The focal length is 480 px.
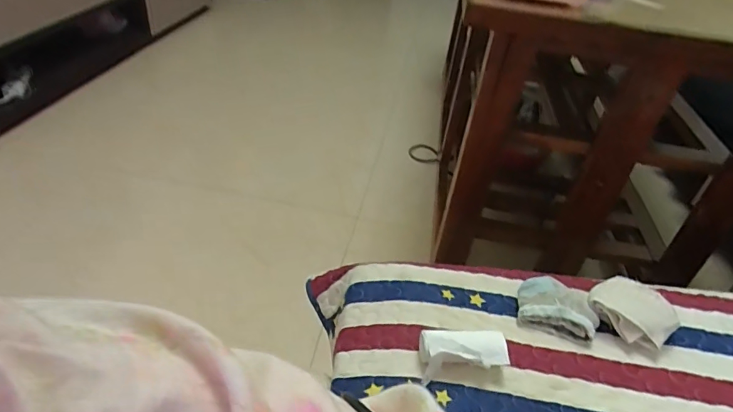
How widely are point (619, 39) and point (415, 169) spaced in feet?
2.999

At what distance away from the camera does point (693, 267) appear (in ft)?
3.440

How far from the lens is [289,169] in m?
1.659

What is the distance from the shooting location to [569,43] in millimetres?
765

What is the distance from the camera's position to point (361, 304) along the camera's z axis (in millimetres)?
616

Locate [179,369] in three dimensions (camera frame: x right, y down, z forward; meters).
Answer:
(-0.086, 0.075, 0.221)

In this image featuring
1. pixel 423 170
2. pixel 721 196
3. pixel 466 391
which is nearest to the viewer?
pixel 466 391

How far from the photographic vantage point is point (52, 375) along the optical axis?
17.9cm

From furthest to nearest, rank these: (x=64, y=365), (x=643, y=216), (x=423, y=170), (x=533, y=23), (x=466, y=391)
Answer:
(x=423, y=170) → (x=643, y=216) → (x=533, y=23) → (x=466, y=391) → (x=64, y=365)

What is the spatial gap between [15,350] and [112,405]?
4.0 centimetres

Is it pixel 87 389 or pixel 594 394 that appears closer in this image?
pixel 87 389

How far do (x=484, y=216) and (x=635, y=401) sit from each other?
60.4 cm

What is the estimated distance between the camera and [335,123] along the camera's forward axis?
156.2 centimetres

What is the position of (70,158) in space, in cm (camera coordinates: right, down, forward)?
(-101.6, -16.2, 164.7)

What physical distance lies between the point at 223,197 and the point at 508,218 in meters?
0.854

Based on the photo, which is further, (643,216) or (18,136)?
(18,136)

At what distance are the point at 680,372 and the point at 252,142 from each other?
4.688 feet

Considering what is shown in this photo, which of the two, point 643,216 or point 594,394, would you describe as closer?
point 594,394

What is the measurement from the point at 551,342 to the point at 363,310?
0.229m

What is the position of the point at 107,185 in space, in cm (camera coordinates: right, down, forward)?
(-86.5, -7.0, 160.2)

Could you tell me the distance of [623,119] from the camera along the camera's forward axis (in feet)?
2.883

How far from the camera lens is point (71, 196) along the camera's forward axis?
1.606 m

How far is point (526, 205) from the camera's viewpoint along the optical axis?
4.003ft
